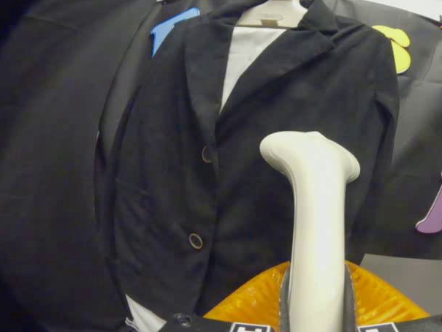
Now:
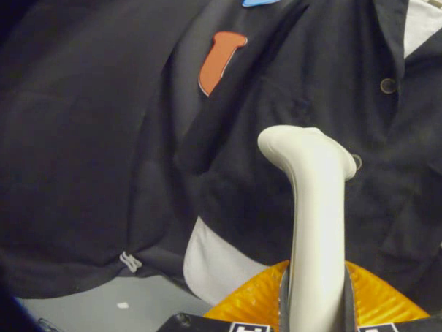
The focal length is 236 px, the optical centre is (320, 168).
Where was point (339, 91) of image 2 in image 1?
[164, 174]
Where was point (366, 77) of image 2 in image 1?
[185, 149]
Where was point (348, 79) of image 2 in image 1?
[169, 159]
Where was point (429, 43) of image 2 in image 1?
[242, 83]
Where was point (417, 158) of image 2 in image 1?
[250, 222]
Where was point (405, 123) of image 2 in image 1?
[226, 189]
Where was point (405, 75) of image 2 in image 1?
[219, 135]
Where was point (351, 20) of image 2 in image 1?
[168, 91]
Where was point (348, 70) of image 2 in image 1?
[168, 150]
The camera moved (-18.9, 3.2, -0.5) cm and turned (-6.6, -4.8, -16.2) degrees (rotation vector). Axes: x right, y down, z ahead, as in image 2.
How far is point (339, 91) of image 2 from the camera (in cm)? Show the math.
In image 1: (164, 174)
Lens distortion: too large to triangulate
Depth ~ 26.7 cm
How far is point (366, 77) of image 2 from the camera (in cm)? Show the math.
In image 1: (185, 149)
Lens distortion: too large to triangulate
Depth ~ 26.8 cm
